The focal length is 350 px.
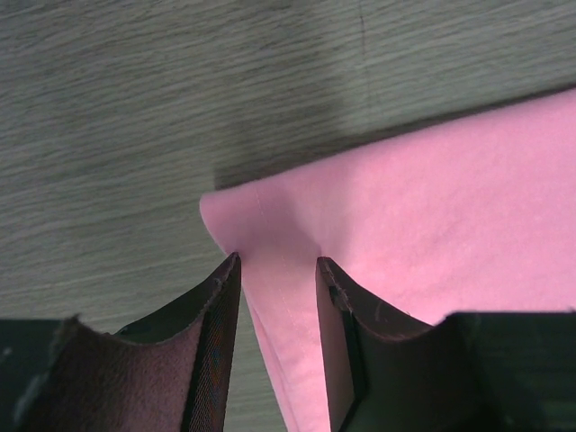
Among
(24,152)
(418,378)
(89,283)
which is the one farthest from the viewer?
(89,283)

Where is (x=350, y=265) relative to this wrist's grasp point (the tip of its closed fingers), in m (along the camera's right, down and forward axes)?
(0.032, 0.004, 0.013)

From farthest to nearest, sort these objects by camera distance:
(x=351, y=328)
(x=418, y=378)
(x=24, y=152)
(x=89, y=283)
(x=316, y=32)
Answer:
(x=89, y=283) > (x=24, y=152) > (x=316, y=32) > (x=351, y=328) > (x=418, y=378)

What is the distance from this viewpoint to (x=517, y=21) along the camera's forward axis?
0.121 meters

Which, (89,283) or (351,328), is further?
(89,283)

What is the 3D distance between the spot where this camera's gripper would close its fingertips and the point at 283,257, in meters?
0.012

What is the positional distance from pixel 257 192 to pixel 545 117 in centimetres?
11.4

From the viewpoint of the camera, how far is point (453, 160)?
0.139 metres

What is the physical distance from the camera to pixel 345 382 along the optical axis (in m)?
0.081

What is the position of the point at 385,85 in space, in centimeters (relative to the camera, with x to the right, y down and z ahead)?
(3.6, -4.9, 13.2)

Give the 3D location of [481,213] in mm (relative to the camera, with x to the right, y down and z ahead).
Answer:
(82, -2, 148)

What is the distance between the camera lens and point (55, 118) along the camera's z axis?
14.4 cm

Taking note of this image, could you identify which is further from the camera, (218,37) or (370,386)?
(218,37)

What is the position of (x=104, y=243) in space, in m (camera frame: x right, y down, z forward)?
(-0.087, 0.012, 0.167)

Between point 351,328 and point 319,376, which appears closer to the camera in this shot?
point 351,328

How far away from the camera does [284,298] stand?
171 mm

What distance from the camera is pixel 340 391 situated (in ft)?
0.291

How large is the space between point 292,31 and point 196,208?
8.1 centimetres

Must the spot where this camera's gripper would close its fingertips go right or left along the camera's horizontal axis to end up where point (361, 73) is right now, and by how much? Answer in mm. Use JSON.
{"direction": "right", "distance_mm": 30}

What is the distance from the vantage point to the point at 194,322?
79 mm

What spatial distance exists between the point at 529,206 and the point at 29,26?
0.209 m

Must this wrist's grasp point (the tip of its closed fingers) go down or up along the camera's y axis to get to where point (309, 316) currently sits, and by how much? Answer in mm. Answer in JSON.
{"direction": "down", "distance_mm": 30}

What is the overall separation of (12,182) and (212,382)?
14.0cm

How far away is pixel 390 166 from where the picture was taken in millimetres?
141

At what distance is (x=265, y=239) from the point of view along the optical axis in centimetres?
15.8

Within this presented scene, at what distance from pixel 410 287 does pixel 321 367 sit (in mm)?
66

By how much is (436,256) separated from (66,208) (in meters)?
0.170
